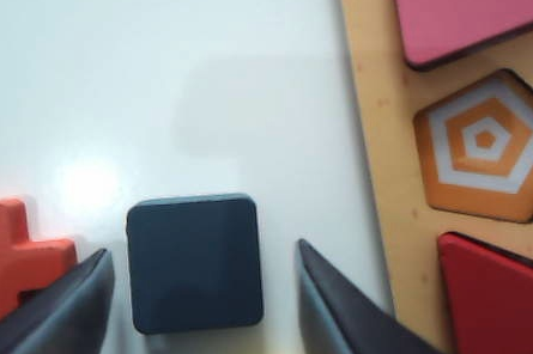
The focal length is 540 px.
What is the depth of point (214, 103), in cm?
14.4
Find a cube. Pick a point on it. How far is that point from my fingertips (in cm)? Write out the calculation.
Where the fingertips would meet: pixel (202, 260), depth: about 13.7 cm
Cube: pixel (194, 263), depth: about 13.4 cm
Ahead = object depth - fingertip depth = 13.4 - 13.7 = -0.3 cm
Right of the fingertips: about -0.2 cm
Down from the fingertips: about 0.0 cm
Total distance = sqrt(ahead^2 + right^2 + down^2) = sqrt((-0.3)^2 + (-0.2)^2 + 0.0^2) = 0.4 cm
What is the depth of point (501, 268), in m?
0.13
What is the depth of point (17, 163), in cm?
14.6
